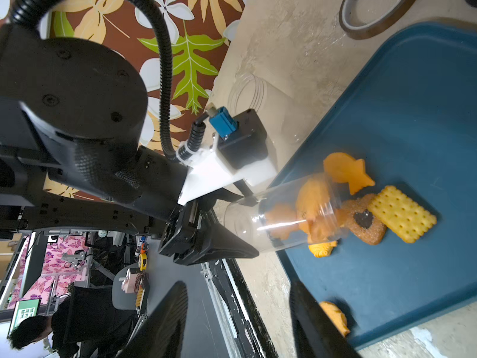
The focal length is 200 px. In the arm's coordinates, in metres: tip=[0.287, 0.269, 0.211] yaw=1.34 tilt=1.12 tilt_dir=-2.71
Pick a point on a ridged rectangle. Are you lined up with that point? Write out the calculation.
Ridged rectangle: at (402, 214)
Where the gripper would land if lowered vertically: (384, 271)
Error right in the image: about 0.029 m
Error up in the image: about 0.050 m
Image right, in the arm's axes = (cos(yaw), sin(yaw)) = (cos(1.34), sin(1.34)) = (0.229, 0.973)
Image up, in the arm's axes = (-sin(yaw), cos(yaw)) = (-0.973, 0.229)
Move = error right * image right + error up * image up = 0.029 * (0.229, 0.973) + 0.050 * (-0.973, 0.229) = (-0.042, 0.040) m
Goal = tip + move = (0.287, 0.269) + (-0.042, 0.040) = (0.245, 0.309) m
Distance to move = sqrt((-0.042)^2 + 0.040^2) = 0.058 m
Lined up (within 0.02 m)? 0.058 >= 0.02, so no
